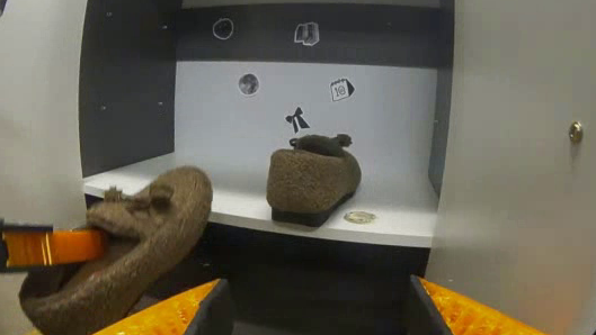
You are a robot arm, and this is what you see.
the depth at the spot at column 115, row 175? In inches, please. About 20.1 inches
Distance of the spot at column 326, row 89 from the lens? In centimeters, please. About 61.2 centimeters
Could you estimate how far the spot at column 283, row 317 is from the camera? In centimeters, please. About 45.9 centimeters
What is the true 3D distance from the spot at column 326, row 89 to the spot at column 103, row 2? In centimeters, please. About 40.9 centimeters
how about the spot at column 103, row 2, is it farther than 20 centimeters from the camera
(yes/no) Yes
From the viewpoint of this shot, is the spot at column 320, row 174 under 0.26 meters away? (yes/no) No
